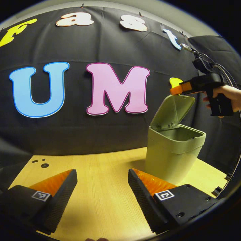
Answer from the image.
Checking the wooden table seen at <100, 200> against the spot at <110, 120>, the one with less depth is the wooden table seen at <100, 200>.
The depth of the green desktop bin seen at <173, 150> is 29cm.
Along the camera's viewing axis, the spot at <157, 153> is 38cm out.
The depth of the spot at <144, 78> exceeds that of the spot at <61, 194> by 50cm.
Depth comparison of the spot at <27, 117> and the spot at <160, 60>: the farther is the spot at <160, 60>.
From where the picture was taken, the spot at <23, 108> is about 37cm away.
